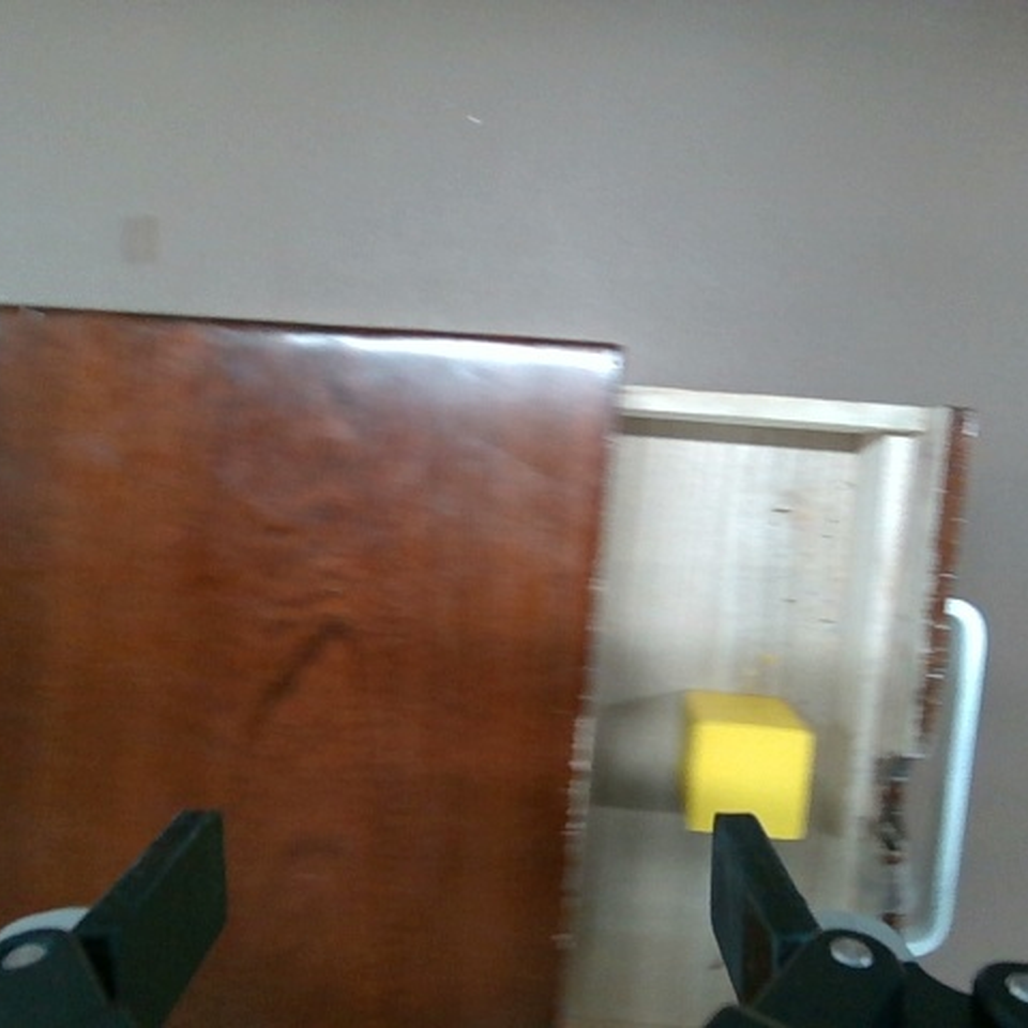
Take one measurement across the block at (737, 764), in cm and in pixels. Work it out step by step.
True size ≈ 5.3 cm
Edge pixels: (681, 761), (810, 769)
Size in pixels = √((810 - 681)² + (769 - 761)²) = 129 px
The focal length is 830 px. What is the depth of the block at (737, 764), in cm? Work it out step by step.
Depth = focal length × true size / size in pixels = 830 × 5.3 / 129 = 34.1 cm
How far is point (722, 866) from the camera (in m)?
0.140
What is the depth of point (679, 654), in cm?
39.8
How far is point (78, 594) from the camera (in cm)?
33.3
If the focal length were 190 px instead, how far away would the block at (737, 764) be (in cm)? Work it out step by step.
Depth = focal length × true size / size in pixels = 190 × 5.3 / 129 = 7.8 cm
